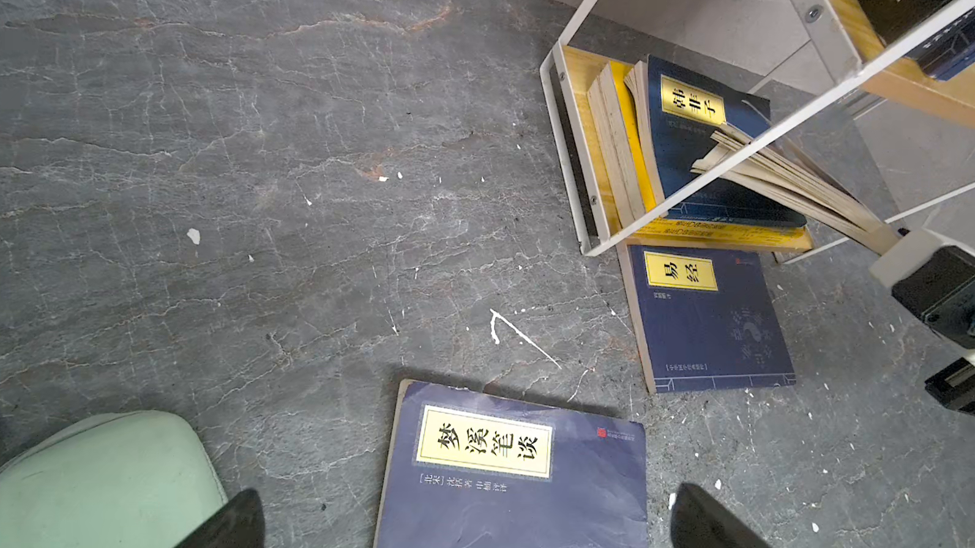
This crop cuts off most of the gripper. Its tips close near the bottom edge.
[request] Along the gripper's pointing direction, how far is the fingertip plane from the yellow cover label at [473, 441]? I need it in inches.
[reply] Approximately 5.1 in
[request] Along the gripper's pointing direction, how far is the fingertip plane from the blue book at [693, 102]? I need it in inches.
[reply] Approximately 12.4 in
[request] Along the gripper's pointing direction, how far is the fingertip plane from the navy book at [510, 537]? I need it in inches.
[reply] Approximately 3.9 in
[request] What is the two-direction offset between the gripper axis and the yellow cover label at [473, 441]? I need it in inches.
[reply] Right by 0.2 in, down by 4.5 in
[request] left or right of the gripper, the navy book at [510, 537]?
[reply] Right
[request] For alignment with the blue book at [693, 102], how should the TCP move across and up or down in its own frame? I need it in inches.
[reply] Right by 7.7 in, up by 2.3 in
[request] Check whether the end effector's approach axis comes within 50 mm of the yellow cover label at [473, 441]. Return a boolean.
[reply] False
